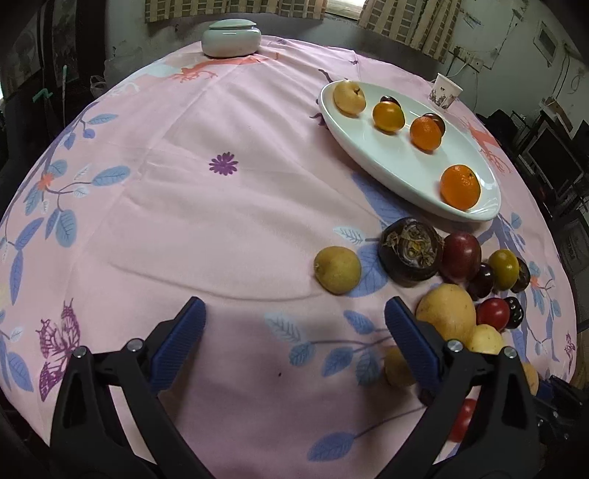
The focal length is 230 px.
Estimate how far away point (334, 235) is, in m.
0.153
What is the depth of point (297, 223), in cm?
15.3
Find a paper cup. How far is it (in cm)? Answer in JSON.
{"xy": [444, 91], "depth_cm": 35.3}
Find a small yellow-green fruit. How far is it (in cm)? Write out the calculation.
Location: (337, 270)
Edge pixels: (337, 246), (337, 295)
Span in pixels = 295 − 246 = 49 px
Actual span ≈ 2.8 cm
Distance = focal length × actual span ÷ span in pixels = 230 × 2.8 ÷ 49 = 13.1 cm
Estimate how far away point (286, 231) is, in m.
0.149
